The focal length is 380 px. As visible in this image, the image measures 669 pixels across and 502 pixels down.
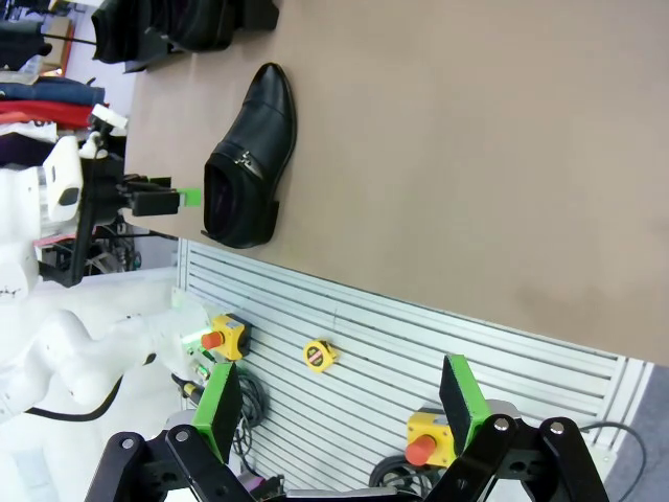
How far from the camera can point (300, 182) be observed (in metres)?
0.527

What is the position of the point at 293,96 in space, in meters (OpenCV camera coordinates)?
(-0.061, -0.234, 0.521)

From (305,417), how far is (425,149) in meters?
0.604

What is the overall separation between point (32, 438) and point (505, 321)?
2.053 m

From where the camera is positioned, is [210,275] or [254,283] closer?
[254,283]

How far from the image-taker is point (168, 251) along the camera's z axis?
249.9 centimetres

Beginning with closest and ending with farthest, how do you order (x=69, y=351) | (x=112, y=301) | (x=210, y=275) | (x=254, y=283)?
(x=69, y=351) < (x=254, y=283) < (x=210, y=275) < (x=112, y=301)

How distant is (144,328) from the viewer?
0.770 meters

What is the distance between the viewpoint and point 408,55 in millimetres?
413

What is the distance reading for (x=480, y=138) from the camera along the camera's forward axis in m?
0.378

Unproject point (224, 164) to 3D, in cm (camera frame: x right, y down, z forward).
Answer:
(-14.8, -12.3, 48.4)

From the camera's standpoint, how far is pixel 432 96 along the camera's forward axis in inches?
15.89

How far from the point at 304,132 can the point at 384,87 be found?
13.4 centimetres

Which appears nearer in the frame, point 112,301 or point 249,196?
point 249,196

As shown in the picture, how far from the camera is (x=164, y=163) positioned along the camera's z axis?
0.737 m

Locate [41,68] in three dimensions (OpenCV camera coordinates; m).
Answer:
(-4.381, -2.809, 3.906)

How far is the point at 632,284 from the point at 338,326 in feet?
1.630

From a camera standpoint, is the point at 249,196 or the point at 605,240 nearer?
the point at 605,240

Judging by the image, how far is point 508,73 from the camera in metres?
0.348

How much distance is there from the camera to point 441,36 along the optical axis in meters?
0.384

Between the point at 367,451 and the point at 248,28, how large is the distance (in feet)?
2.531

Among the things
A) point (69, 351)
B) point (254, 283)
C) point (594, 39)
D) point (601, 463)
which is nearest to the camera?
point (594, 39)

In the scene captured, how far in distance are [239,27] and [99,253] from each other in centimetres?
354.6
